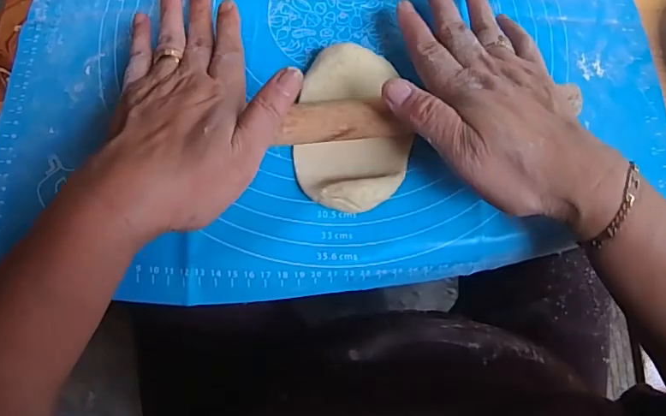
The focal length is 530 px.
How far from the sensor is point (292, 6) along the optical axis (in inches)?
13.77

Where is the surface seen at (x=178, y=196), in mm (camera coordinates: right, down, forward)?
(-75, -4, 250)

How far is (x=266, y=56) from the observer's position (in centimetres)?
34.3

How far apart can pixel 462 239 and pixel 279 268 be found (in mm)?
112

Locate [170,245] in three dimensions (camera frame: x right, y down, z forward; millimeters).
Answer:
(-98, 24, 309)

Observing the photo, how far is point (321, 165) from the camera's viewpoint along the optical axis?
322mm

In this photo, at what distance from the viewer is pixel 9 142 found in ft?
1.061

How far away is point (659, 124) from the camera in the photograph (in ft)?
1.097

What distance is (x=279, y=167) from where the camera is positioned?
32.3 centimetres

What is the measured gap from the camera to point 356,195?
30.0 centimetres

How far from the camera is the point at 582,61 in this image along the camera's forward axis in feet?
1.130

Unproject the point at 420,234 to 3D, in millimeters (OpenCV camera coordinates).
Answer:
(53, 16, 315)

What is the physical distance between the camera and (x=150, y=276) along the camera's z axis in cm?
30.8
